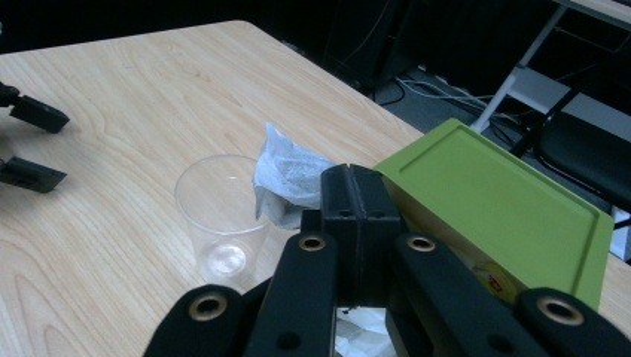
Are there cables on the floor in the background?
Yes, some cables are lying on the floor.

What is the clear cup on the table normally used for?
It is normally used for holding drinks.

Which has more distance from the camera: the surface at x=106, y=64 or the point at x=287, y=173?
the surface at x=106, y=64

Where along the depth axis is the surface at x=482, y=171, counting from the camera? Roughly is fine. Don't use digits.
twenty-four centimetres

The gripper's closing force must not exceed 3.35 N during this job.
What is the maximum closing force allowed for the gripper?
3.35 N

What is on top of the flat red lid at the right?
The lid is green, and nothing is on it.

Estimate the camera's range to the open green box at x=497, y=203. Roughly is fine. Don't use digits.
twenty-two centimetres

